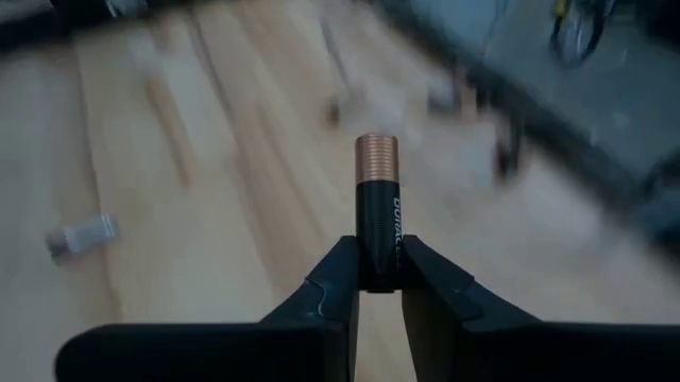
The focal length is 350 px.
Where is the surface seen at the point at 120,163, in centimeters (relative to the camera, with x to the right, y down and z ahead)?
(-21.1, -2.8, 32.6)

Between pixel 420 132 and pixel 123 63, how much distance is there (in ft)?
1.20

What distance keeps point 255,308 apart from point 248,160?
0.14 metres

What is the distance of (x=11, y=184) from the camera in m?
0.32

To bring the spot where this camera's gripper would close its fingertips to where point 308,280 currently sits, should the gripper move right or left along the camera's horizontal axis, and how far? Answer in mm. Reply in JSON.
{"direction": "left", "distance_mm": 18}

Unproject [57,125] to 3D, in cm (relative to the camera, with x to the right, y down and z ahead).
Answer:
(-30.0, -7.1, 36.0)

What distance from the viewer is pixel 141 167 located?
1.061 ft

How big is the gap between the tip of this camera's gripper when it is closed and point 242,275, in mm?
179

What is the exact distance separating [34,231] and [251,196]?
18.4 cm

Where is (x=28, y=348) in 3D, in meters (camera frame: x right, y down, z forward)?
(-0.217, 0.107, 0.236)

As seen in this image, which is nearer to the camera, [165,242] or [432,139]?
[165,242]

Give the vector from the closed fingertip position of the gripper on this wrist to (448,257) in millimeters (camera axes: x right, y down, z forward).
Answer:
(69, 30, 151)

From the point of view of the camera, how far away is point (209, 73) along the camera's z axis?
15.64 inches

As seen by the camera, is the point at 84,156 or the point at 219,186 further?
the point at 84,156

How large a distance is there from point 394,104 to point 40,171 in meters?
0.35

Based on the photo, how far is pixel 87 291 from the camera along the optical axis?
0.26 m

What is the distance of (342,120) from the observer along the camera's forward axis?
34.7 centimetres

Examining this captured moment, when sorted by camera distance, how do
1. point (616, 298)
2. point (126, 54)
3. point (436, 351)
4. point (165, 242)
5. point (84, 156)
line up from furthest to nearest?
point (126, 54) → point (84, 156) → point (165, 242) → point (616, 298) → point (436, 351)

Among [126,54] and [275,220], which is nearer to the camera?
[275,220]

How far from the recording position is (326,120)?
0.35 m

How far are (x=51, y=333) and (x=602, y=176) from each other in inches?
17.32

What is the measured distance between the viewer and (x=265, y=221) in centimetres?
28.6

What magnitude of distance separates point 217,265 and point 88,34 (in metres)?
0.41

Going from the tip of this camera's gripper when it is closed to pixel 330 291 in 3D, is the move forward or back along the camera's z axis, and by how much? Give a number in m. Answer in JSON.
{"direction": "back", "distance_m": 0.040}

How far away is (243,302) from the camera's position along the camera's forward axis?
24.8cm

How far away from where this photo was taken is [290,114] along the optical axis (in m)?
0.35

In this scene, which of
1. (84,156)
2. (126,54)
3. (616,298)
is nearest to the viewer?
(616,298)
